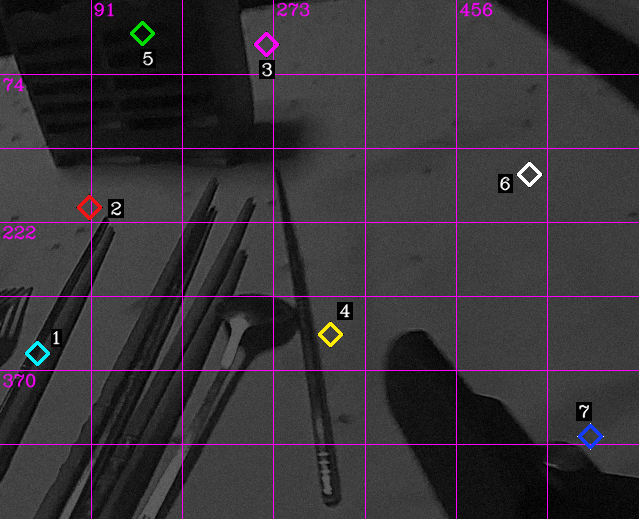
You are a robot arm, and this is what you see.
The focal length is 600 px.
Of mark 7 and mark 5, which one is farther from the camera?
mark 5

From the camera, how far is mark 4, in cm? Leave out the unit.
25

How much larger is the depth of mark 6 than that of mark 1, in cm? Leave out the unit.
7

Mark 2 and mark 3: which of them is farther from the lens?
mark 3

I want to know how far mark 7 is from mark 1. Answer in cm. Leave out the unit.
24

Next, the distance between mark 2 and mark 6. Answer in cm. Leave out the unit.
26

